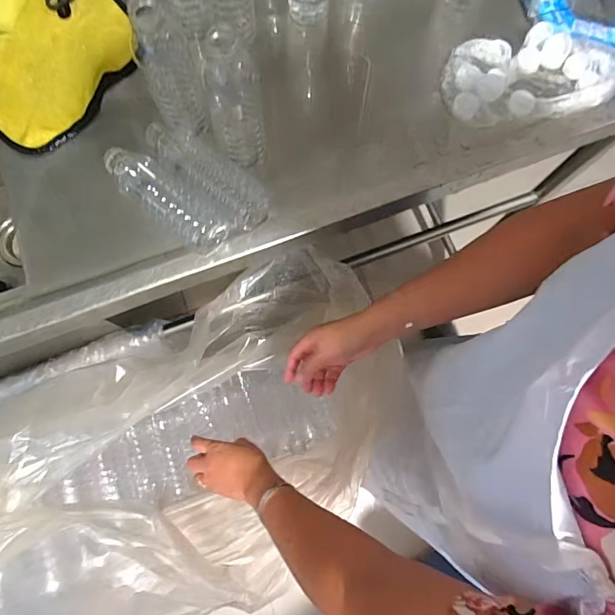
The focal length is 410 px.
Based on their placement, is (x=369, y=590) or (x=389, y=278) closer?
(x=369, y=590)

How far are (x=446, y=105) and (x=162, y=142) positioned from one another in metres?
0.366

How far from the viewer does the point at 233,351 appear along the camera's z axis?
681mm

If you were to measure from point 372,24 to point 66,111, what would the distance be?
1.411 feet

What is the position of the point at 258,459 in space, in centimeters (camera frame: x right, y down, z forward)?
(-6.6, 20.1, 53.7)

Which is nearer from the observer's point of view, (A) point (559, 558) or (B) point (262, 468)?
(A) point (559, 558)

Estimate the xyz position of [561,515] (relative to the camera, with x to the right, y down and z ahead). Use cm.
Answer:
(11.9, 9.8, 19.7)

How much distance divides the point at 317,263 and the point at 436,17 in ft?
1.253

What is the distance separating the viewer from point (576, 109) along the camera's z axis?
21.67 inches

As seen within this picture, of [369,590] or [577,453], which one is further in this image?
[369,590]

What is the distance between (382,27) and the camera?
59.7 cm

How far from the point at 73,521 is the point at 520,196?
3.001ft

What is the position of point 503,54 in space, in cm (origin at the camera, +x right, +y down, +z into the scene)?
(25.6, -33.2, 56.7)

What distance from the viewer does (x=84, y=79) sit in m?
0.550

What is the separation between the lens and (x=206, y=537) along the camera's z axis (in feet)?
1.908

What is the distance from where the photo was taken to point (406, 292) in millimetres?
456

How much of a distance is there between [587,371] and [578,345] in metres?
0.020

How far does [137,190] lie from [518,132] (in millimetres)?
481

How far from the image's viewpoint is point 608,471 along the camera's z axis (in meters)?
0.198

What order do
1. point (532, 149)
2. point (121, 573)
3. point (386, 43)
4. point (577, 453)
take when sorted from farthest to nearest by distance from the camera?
point (386, 43) → point (532, 149) → point (121, 573) → point (577, 453)

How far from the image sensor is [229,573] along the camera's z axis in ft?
1.651

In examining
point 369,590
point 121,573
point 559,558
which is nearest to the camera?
point 559,558

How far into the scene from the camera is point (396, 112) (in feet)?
1.873
